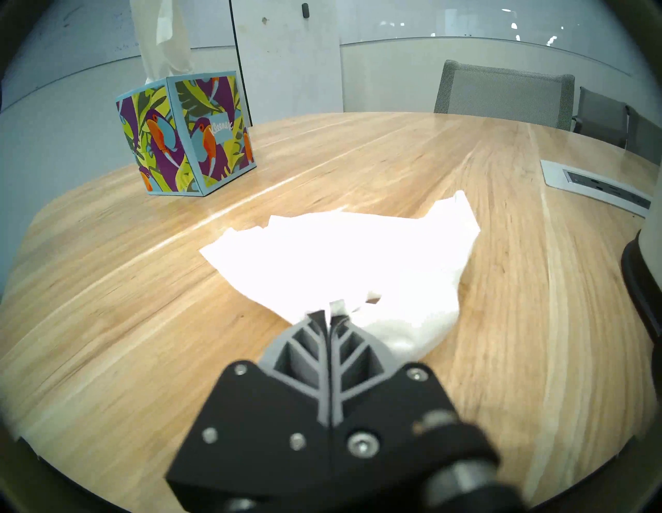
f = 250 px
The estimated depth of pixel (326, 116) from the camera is 82cm.
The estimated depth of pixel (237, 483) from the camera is 4cm.
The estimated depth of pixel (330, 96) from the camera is 242cm.
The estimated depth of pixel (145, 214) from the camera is 26cm.
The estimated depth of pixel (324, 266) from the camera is 15cm.
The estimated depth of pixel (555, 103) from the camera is 61cm.
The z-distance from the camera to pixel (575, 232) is 17cm.
